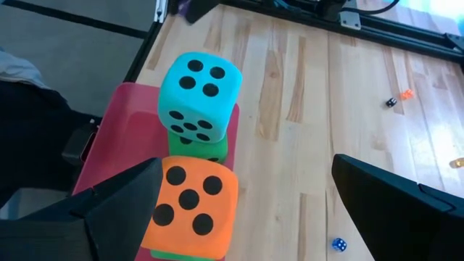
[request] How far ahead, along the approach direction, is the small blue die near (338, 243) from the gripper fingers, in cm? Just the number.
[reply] 16.9
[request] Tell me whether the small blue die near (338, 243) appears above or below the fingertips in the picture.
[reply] below
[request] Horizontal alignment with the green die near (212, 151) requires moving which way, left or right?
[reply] left
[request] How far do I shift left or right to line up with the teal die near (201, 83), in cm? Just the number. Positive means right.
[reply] -4.1
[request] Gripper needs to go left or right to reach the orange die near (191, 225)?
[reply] left
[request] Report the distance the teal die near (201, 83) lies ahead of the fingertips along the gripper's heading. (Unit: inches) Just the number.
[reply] 6.2
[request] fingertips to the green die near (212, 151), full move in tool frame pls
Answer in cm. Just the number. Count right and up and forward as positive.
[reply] -3.5, -8.0, 18.3
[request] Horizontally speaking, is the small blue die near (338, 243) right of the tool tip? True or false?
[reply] true
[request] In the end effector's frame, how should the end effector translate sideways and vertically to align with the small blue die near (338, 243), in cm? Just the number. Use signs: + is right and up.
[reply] 14.9, -22.4
